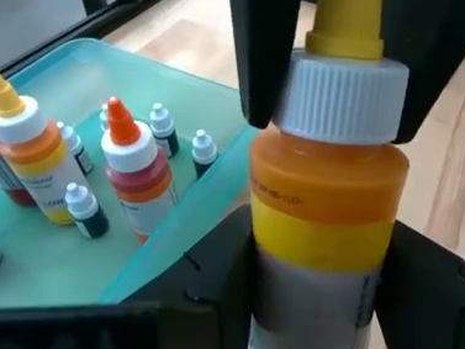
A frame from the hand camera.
Question: To grab the ribbed white cap near (342, 104), should the gripper move toward the left or right side of the image?
Answer: right

Question: Is the claim 'the tray near (62, 269) is not on the left side of the photo' correct?
Answer: no

Question: Scanning this photo from bottom to top, which of the ribbed white cap near (342, 104) or the orange-yellow bottle near (328, 169) do you reach last?
Answer: the ribbed white cap

Question: In pixel coordinates where y counts downward from the top row, which of the orange-yellow bottle near (328, 169) or the ribbed white cap near (342, 104) has the larger y value?
Answer: the orange-yellow bottle

